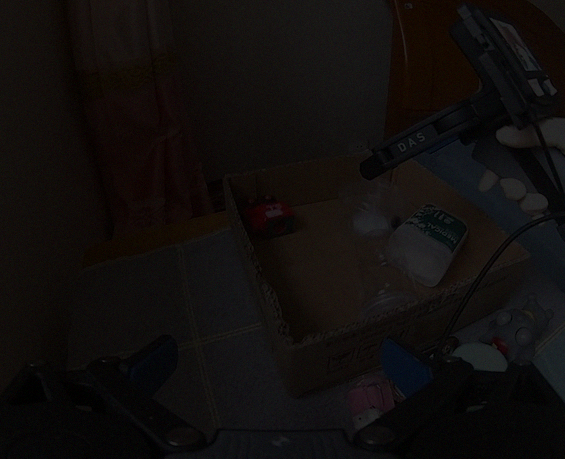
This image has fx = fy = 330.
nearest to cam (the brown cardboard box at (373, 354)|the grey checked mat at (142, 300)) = the brown cardboard box
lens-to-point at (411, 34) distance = 865 millimetres
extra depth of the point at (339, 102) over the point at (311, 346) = 916 millimetres
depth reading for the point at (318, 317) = 283 millimetres
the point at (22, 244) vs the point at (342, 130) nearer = the point at (22, 244)
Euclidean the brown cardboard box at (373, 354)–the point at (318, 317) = 65 millimetres
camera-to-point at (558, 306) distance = 292 millimetres
